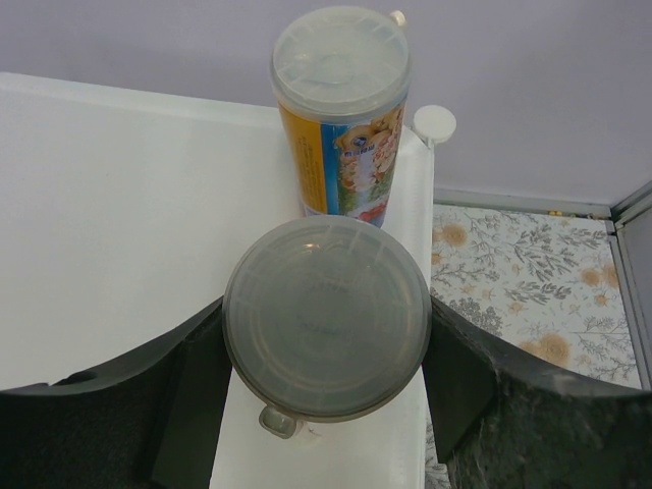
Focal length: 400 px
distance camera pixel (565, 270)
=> 624 mm
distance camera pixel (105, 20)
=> 441 mm
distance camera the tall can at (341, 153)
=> 187 mm
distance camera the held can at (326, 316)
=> 120 mm
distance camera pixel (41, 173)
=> 303 mm
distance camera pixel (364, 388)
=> 113 mm
